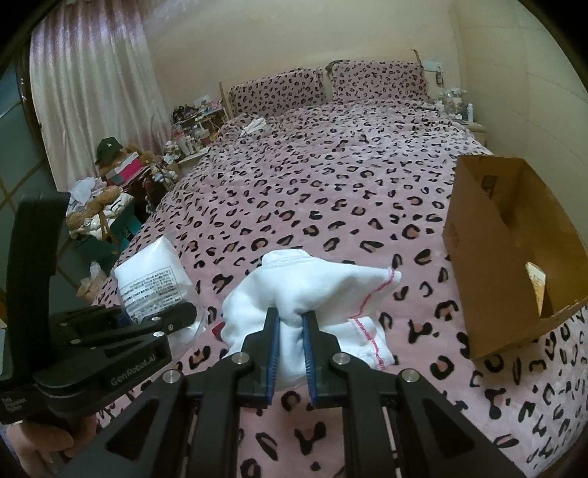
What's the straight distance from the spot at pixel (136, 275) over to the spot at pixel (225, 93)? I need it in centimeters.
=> Around 196.0 cm.
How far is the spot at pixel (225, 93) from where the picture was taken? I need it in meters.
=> The spot at pixel (225, 93) sits about 1.496 m away.
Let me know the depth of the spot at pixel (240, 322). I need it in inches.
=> Close to 5.0 in.
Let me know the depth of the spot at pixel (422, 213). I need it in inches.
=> Around 15.4 in.
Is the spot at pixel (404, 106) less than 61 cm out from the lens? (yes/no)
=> No
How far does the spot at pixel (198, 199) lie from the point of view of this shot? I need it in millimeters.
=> Roughly 681 mm.
